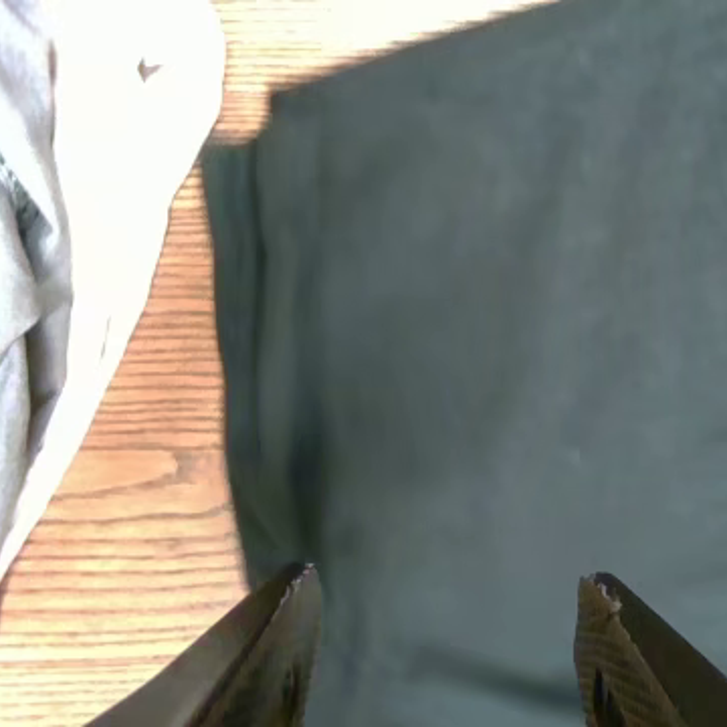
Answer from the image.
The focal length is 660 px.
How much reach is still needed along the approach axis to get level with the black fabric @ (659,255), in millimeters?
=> Roughly 175 millimeters.
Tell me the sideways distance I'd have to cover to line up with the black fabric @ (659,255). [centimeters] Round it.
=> About 8 centimeters right, I think.
